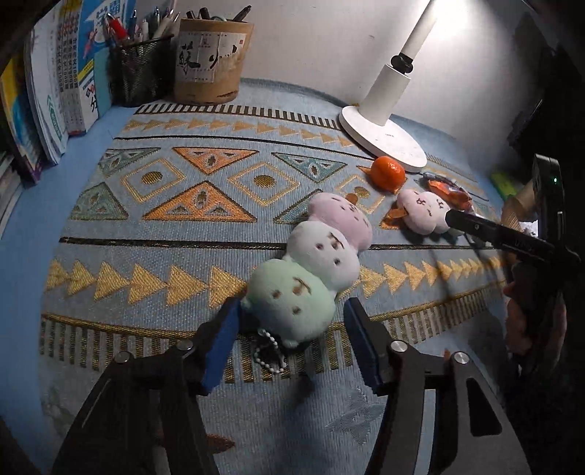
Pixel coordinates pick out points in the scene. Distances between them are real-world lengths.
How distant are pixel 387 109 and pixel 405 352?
1.143 feet

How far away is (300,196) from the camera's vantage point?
7.53 inches

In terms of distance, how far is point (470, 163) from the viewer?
48.0cm

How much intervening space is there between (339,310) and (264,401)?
3.02 inches

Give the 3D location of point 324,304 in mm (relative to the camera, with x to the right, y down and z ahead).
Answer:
(18, 32, 113)

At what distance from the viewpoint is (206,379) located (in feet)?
0.205

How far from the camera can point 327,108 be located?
0.317 metres

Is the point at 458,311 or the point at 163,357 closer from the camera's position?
the point at 163,357

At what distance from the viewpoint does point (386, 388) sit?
0.060 metres

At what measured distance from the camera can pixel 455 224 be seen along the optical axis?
176mm

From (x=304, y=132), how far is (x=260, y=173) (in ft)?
0.352

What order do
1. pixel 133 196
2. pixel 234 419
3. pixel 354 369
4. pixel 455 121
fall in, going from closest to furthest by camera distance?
pixel 234 419
pixel 354 369
pixel 133 196
pixel 455 121

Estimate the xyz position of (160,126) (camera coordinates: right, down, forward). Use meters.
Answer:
(-0.146, -0.132, 0.197)

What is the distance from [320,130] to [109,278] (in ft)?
0.925

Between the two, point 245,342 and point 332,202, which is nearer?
point 245,342

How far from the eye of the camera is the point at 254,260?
0.485 feet

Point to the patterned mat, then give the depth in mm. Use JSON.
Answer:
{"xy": [153, 226], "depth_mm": 139}

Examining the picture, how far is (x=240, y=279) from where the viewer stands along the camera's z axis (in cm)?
13.8
